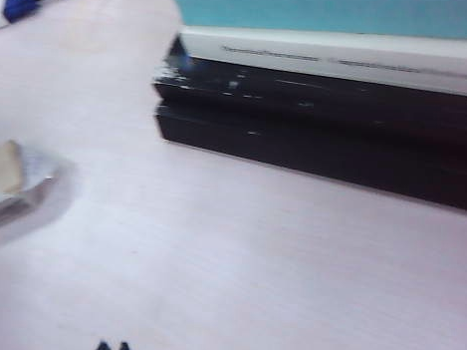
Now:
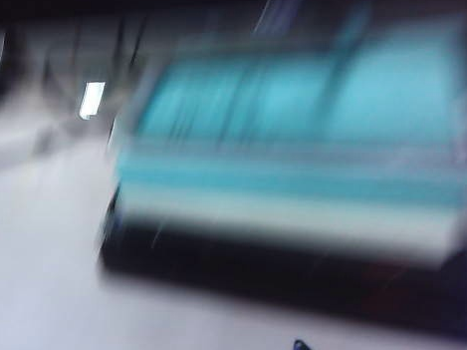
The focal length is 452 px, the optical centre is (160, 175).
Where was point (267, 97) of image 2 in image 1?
out of view
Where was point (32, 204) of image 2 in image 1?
[82, 55]
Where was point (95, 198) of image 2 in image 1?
[156, 48]
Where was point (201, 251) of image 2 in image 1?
[289, 117]
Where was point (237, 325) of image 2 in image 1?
[330, 217]
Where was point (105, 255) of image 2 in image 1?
[160, 118]
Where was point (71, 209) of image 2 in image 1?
[126, 62]
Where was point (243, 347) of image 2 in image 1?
[336, 246]
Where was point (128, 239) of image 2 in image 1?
[190, 98]
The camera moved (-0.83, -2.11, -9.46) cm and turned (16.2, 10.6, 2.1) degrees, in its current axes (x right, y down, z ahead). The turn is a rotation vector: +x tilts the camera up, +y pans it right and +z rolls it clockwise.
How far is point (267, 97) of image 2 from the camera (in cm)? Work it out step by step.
Same point in image 1: out of view, so can't triangulate
Depth by eye ≈ 38.3 cm
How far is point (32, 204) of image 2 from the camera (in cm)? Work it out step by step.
Same point in image 1: (82, 55)
Lens distortion: small
With the camera's turn undone = (82, 55) rotated by (-16.2, -10.6, -2.1) degrees = (-6, 188)
Disparity in x = -6 − 32 = -38 px
Pixels from centre = -6 − 160 = -166 px
Depth = (focal length × move right − pixels from centre × move ahead) ÷ disparity = (452 × (-0.83) − (-166) × (-9.46)) ÷ (-38) = (-375.16 − 1570.36) ÷ (-38) = -1945.52 ÷ (-38) = 51.2 cm
